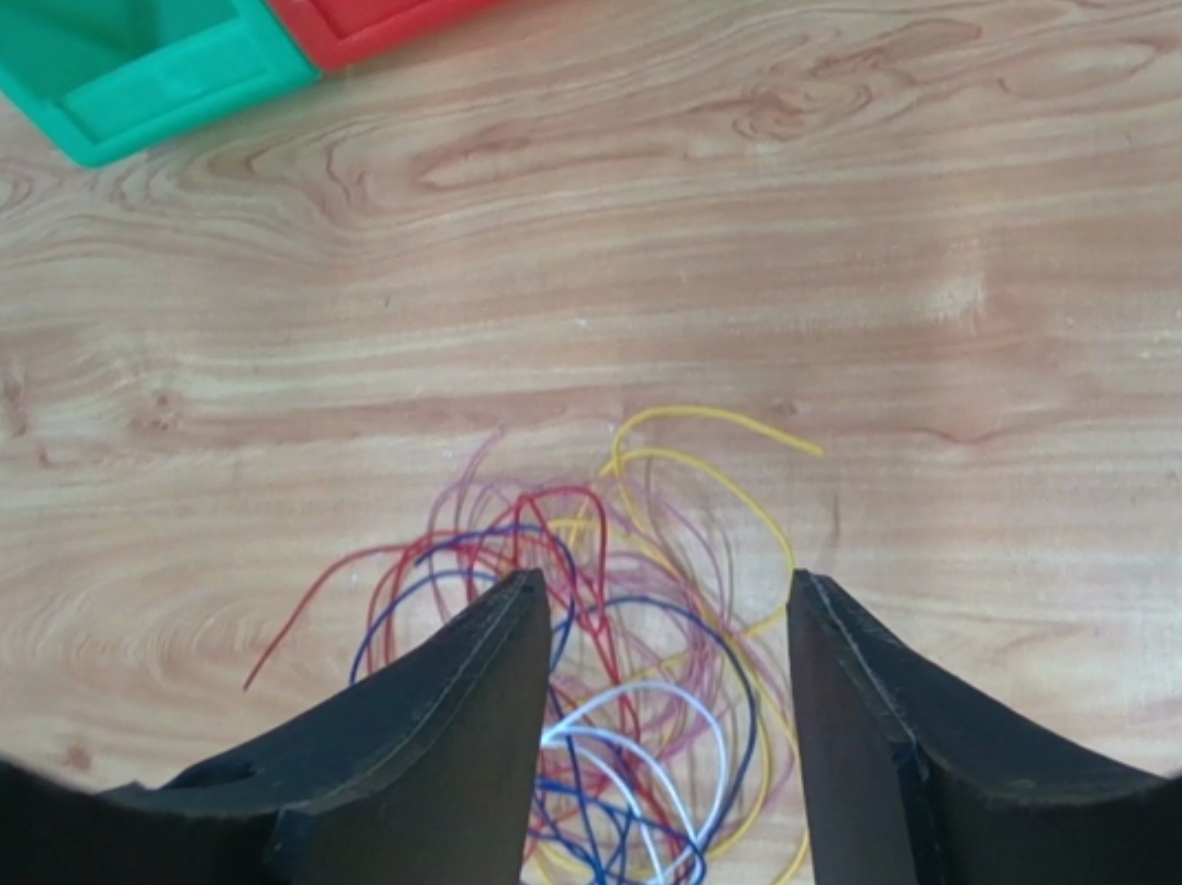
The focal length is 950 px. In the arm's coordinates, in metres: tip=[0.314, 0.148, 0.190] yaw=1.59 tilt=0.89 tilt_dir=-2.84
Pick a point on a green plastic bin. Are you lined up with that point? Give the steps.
Green plastic bin: at (84, 40)
Where the gripper would land, going straight down: (844, 514)
Error right in the picture ≈ -0.300 m
Error up in the picture ≈ 0.188 m
Picture right, in the arm's axes = (cos(yaw), sin(yaw)) = (cos(1.59), sin(1.59)) = (-0.019, 1.000)
Picture up, in the arm's axes = (-sin(yaw), cos(yaw)) = (-1.000, -0.019)
Move = error right · picture right + error up · picture up = -0.300 · (-0.019, 1.000) + 0.188 · (-1.000, -0.019) = (-0.182, -0.304) m
Target = tip + move = (0.314, 0.148) + (-0.182, -0.304) = (0.132, -0.156) m
Distance to move = √((-0.182)² + (-0.304)²) = 0.354 m
Lined up (within 0.02 m)? 0.354 ≥ 0.02, so no
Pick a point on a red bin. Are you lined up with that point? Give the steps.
Red bin: at (403, 7)
Where the gripper would land, going straight down: (844, 514)
Error right in the picture ≈ -0.146 m
Error up in the picture ≈ 0.174 m
Picture right, in the arm's axes = (cos(yaw), sin(yaw)) = (cos(1.59), sin(1.59)) = (-0.019, 1.000)
Picture up, in the arm's axes = (-sin(yaw), cos(yaw)) = (-1.000, -0.019)
Move = error right · picture right + error up · picture up = -0.146 · (-0.019, 1.000) + 0.174 · (-1.000, -0.019) = (-0.171, -0.149) m
Target = tip + move = (0.314, 0.148) + (-0.171, -0.149) = (0.143, -0.001) m
Distance to move = √((-0.171)² + (-0.149)²) = 0.227 m
Lined up (within 0.02 m)? 0.227 ≥ 0.02, so no
